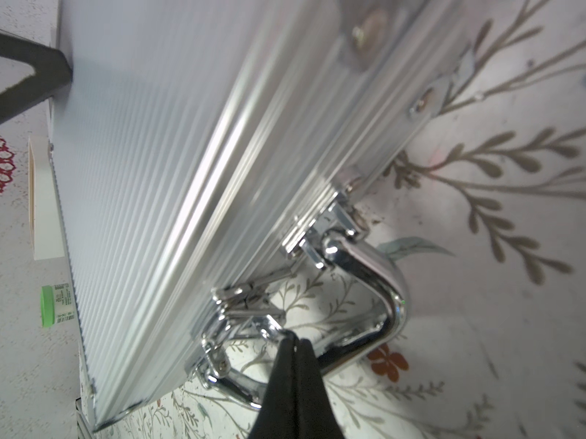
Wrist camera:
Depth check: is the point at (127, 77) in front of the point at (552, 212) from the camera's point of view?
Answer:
no
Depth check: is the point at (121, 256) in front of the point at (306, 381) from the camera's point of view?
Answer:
no
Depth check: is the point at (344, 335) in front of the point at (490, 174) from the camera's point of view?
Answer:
no
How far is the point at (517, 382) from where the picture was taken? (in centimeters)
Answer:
approximately 6.7 centimetres
